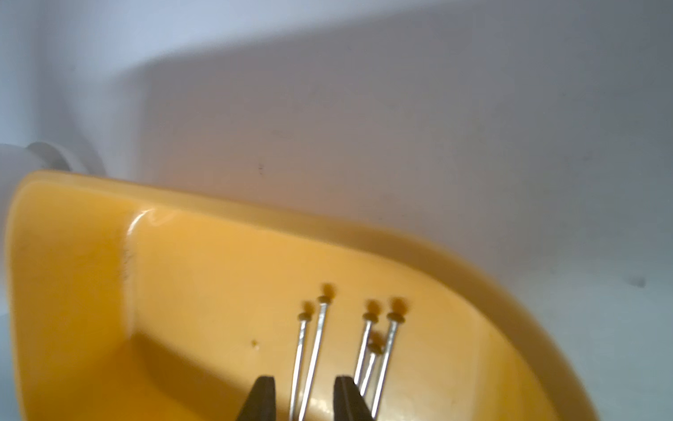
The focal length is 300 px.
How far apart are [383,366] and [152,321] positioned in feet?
0.503

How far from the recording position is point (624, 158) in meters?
0.106

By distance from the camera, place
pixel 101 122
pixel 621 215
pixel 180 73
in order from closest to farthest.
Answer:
pixel 621 215, pixel 180 73, pixel 101 122

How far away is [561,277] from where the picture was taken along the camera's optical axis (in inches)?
4.46

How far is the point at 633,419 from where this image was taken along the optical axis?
0.109 m

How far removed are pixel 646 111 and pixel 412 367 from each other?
4.42 inches

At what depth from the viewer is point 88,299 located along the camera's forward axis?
0.540 ft

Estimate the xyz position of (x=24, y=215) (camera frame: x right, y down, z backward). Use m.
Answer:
(-0.153, 0.002, -0.129)

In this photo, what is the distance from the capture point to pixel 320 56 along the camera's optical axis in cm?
13.7

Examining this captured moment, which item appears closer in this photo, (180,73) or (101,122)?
(180,73)

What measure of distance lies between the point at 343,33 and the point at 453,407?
15.3cm

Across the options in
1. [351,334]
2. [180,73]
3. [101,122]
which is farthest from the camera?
[101,122]

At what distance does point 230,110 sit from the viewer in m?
0.156

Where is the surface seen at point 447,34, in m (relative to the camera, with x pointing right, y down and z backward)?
(0.040, -0.061, -0.120)

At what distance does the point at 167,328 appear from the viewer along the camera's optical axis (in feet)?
0.594

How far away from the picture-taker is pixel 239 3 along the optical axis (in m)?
0.150

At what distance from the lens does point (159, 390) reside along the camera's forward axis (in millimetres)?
187

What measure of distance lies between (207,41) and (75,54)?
5.10 inches

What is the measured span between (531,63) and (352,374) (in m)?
0.136

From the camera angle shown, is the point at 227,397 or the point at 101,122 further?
the point at 101,122

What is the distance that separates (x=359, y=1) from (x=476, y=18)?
4.6 centimetres

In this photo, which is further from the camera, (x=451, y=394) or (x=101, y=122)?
(x=101, y=122)

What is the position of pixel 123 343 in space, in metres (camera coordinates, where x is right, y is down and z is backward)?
(-0.146, 0.085, -0.187)
